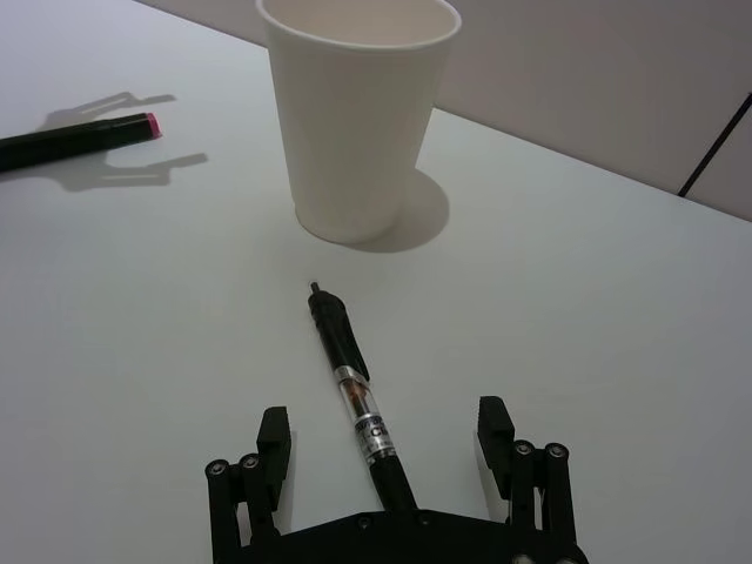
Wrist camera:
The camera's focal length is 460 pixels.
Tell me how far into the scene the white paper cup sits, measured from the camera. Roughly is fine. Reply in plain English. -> I'd estimate 186 mm.
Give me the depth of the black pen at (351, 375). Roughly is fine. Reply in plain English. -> Estimated at 201 mm.
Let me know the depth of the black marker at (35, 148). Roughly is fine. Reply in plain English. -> It's 282 mm away.
